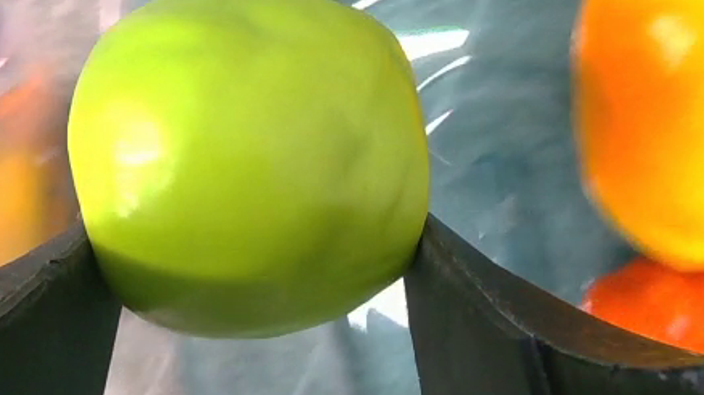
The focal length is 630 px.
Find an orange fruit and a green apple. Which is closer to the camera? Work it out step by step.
Orange fruit: at (682, 26), depth: about 19.2 cm
Green apple: at (249, 162), depth: about 10.5 cm
Depths: 10.5 < 19.2
Closer: green apple
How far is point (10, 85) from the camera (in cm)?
40.9
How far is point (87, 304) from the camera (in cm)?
11.8
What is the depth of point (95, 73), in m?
0.116
